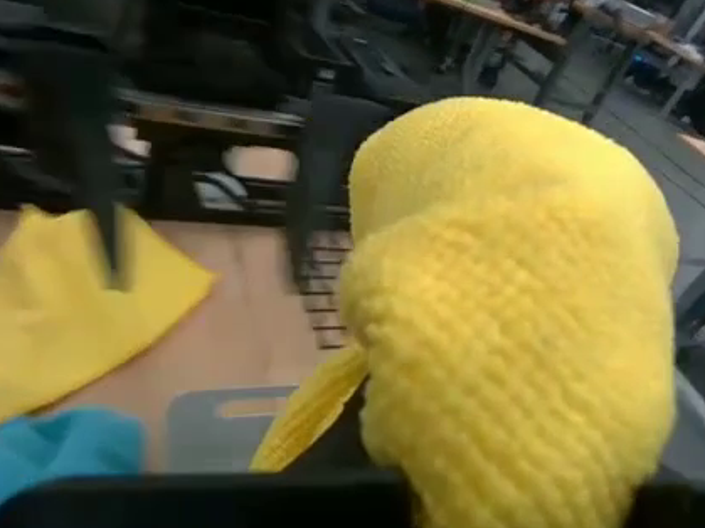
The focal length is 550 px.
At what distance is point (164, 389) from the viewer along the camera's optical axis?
1.470 ft

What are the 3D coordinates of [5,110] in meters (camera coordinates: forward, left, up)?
(0.217, 0.131, 0.059)

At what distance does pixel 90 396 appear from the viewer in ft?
1.391

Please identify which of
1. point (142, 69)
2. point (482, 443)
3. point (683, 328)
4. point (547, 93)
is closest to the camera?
point (482, 443)

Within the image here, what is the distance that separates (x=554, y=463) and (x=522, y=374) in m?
0.010

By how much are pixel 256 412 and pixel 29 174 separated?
33.3 centimetres

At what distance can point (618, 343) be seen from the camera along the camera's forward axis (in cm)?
6.2

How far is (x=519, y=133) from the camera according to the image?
0.277 ft

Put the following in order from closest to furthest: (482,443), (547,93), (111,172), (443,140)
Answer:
(482,443) < (443,140) < (111,172) < (547,93)

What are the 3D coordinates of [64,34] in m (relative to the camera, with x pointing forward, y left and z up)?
(0.189, 0.096, 0.077)

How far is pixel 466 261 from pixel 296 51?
18.5 cm

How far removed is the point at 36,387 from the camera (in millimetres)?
414

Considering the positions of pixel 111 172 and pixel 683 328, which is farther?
pixel 683 328

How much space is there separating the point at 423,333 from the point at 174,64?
192 mm

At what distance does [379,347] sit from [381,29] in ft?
13.175

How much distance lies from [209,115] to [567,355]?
20.1 centimetres

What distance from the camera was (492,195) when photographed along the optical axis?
0.239 ft

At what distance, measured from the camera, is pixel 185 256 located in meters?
0.573

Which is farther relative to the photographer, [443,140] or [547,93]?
[547,93]

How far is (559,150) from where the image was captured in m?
0.081

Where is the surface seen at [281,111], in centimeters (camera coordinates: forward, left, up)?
(23.6, 3.0, 6.5)

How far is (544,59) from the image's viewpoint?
3696mm

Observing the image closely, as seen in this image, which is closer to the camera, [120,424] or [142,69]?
[142,69]
